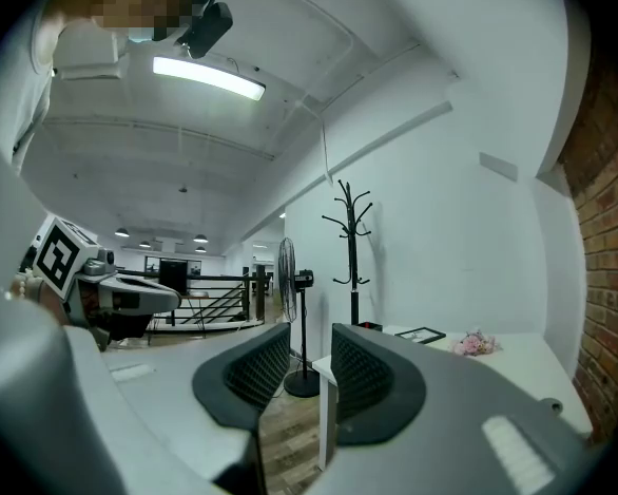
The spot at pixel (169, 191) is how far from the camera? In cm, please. It's 353.6 cm away.
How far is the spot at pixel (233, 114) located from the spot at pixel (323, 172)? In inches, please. They're about 69.8 in apart.
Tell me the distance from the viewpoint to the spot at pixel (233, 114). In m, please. That's 1.846 m.
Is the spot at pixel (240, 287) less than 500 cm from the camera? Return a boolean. True
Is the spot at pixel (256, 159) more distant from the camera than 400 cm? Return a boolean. False
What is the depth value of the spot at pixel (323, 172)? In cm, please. I'd say 162.1 cm.
